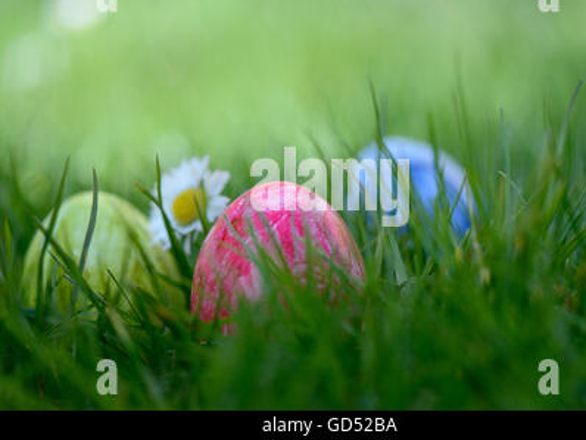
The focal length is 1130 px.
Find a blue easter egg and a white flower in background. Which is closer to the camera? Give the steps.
Blue easter egg: pixel (423, 177), depth ≈ 36.8 cm
White flower in background: pixel (189, 200), depth ≈ 31.9 cm
Comparison: 31.9 < 36.8
Closer to the camera: white flower in background
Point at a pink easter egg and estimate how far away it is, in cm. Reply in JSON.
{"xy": [276, 236], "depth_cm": 28.2}
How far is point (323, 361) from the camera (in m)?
0.249
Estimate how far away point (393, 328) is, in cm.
25.5
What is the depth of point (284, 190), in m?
0.289
